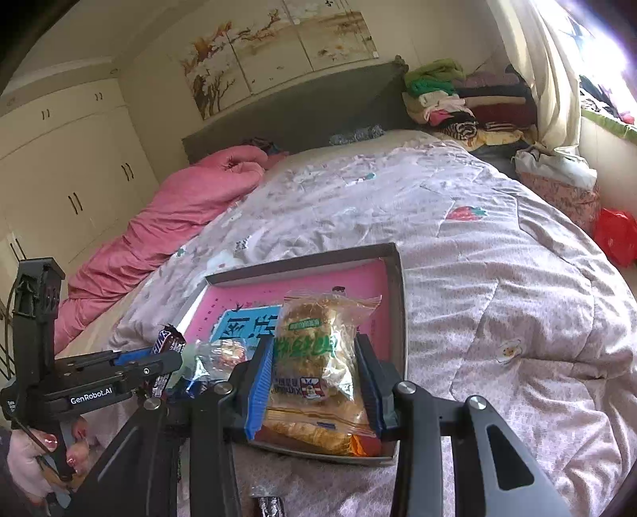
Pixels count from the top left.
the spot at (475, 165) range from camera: 21 inches
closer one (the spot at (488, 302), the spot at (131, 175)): the spot at (488, 302)
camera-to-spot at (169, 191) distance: 27 inches
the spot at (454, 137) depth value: 43 inches
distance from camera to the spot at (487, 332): 7 inches
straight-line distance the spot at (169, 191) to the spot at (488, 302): 35 inches
